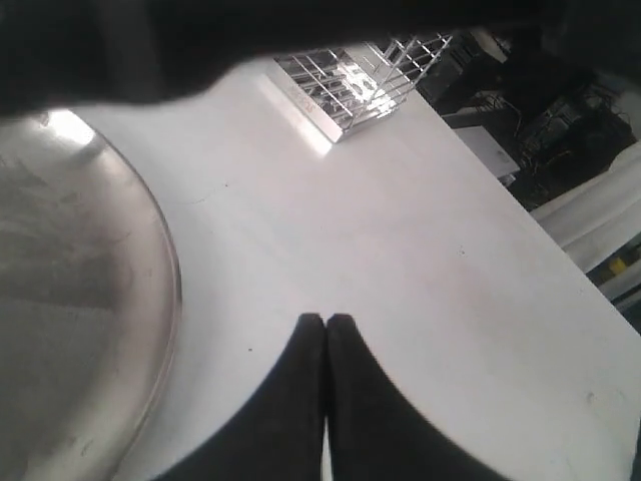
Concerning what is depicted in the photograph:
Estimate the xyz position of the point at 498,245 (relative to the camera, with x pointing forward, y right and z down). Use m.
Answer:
(0.527, 0.191, 0.029)

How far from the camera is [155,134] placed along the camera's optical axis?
328 millimetres

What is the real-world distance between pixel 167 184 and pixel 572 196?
2.179 m

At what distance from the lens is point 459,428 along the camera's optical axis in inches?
12.30

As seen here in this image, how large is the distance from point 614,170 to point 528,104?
3.890 feet

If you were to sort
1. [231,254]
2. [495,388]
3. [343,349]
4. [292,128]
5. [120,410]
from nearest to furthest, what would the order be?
1. [343,349]
2. [120,410]
3. [231,254]
4. [495,388]
5. [292,128]

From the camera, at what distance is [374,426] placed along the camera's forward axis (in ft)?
0.235

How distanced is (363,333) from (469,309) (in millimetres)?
133

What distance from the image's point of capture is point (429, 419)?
30.3 cm

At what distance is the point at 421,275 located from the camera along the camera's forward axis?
0.401 m

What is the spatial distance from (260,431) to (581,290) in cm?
59.8

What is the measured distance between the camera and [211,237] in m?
0.297

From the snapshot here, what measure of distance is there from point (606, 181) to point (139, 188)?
222.2cm

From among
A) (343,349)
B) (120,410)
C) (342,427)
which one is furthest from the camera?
(120,410)

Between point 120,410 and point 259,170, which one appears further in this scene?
point 259,170

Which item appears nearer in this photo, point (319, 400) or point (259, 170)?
point (319, 400)

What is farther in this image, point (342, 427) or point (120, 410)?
point (120, 410)

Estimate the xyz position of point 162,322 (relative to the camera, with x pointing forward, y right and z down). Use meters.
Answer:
(0.231, -0.073, 0.048)

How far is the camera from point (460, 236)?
48.7 cm

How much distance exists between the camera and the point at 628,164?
80.03 inches

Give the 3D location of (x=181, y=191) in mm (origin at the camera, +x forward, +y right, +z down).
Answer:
(308, -85, -16)

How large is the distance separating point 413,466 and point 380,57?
2.095 feet

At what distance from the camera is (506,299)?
0.459 metres
